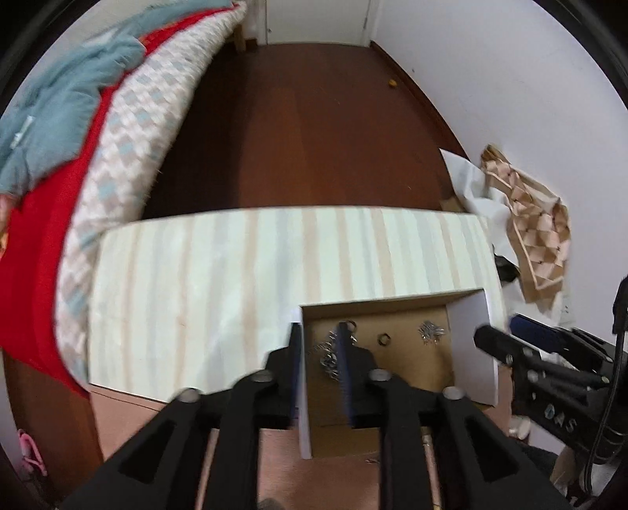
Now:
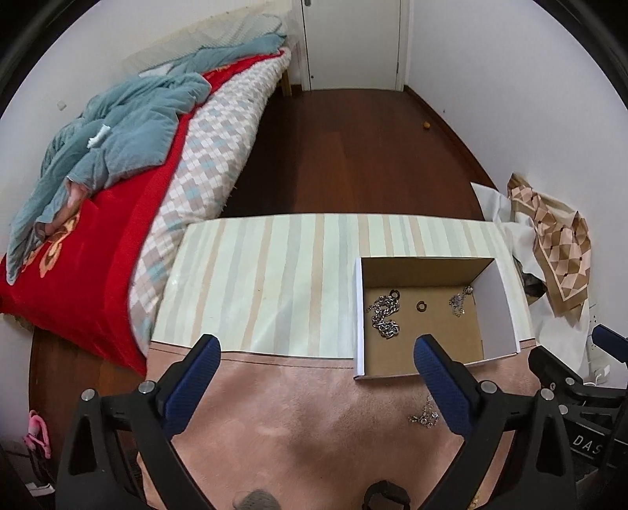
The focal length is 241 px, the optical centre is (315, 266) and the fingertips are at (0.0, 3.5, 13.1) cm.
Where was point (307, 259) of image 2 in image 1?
[236, 283]
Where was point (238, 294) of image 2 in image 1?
[161, 330]
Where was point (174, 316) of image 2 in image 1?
[103, 357]
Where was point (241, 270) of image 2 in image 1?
[161, 297]
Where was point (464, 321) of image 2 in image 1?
[435, 352]
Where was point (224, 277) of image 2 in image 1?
[144, 307]
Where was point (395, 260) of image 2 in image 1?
[348, 304]
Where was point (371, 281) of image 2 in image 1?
[319, 316]
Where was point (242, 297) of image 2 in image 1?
[166, 335]
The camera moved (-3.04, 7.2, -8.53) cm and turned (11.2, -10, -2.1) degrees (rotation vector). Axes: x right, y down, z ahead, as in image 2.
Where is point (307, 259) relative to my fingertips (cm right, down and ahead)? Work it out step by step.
In image 1: (236, 283)
Lens distortion: small
Corrected for the turn = (236, 283) rotated by (-11.2, 10, 2.1) degrees = (277, 328)
Parallax in y = 328 − 259 = 69 px
Pixels from centre = 328 − 266 = 62 px
Depth = (focal length × move down − pixels from centre × move ahead) ÷ parallax = (241 × 7.2 − 62 × (-8.53)) ÷ 69 = (1735.2 − (-528.86)) ÷ 69 = 2264.06 ÷ 69 = 32.8 cm
Right of the camera = (x − centre x) × depth ÷ focal length = (307 − 315) × 32.8 ÷ 241 = -1.1 cm
Down from the camera = (y − centre y) × depth ÷ focal length = (259 − 266) × 32.8 ÷ 241 = -1.0 cm
From the fingertips = (right, down, depth) − fingertips = (-1.1, -1.0, 32.8) − (0.0, 3.5, 13.1) = (-1.1, -4.5, 19.7) cm
If I closed now, would that point be between the fingertips? no
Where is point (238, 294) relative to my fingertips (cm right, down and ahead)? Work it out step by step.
In image 1: (161, 330)
Lens distortion: too large to triangulate
Estimated depth ≈ 31.4 cm
Right of the camera ≈ -10.5 cm
Down from the camera ≈ 3.9 cm
From the fingertips = (right, down, depth) − fingertips = (-10.5, 3.9, 31.4) − (0.0, 3.5, 13.1) = (-10.5, 0.4, 18.3) cm
If I closed now, would that point be between the fingertips? no
